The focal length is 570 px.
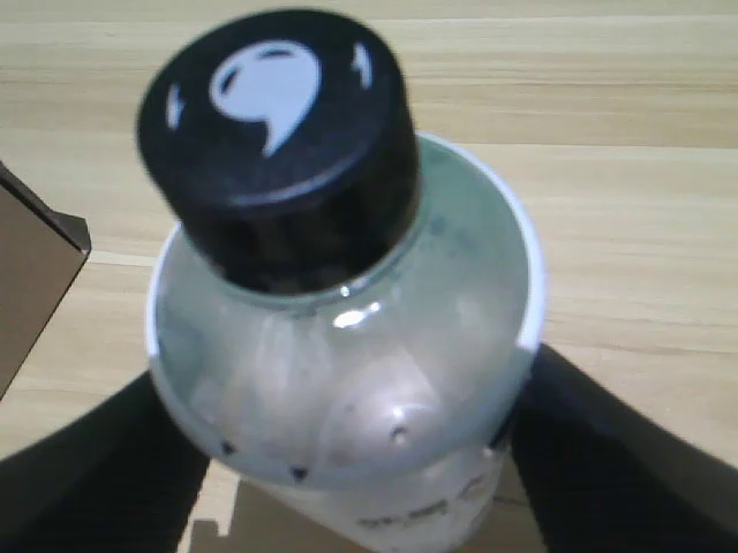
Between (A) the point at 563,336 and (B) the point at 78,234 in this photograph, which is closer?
(A) the point at 563,336

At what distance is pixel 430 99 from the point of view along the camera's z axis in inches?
12.09

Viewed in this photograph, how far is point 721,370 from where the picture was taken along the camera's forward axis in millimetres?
221

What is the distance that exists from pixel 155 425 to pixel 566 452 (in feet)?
0.219

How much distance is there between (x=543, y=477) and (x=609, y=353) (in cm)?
14.2

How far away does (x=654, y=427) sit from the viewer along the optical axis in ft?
0.276

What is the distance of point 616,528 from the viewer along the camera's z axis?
0.254 ft

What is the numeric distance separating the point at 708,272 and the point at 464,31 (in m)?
0.184

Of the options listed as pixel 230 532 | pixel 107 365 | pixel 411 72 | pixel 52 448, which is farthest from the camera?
pixel 411 72

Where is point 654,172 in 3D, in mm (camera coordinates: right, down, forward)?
(134, -39, 267)

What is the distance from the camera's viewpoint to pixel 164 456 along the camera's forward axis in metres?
0.092

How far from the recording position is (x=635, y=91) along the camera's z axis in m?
0.291

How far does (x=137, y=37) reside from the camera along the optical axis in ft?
1.193

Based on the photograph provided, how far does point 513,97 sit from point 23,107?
0.287 meters

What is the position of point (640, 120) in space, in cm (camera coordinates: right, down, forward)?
(13.5, -6.7, 28.2)

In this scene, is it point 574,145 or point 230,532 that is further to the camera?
point 574,145

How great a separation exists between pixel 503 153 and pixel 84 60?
0.266m

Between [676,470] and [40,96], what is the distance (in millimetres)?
384

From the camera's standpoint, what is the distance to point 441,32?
0.330m

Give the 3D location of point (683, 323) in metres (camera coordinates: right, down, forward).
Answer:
(0.128, 0.027, 0.232)

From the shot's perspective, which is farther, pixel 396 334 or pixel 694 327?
pixel 694 327

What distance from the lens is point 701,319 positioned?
231 millimetres

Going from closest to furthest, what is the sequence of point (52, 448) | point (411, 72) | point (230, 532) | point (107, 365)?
point (52, 448)
point (230, 532)
point (107, 365)
point (411, 72)
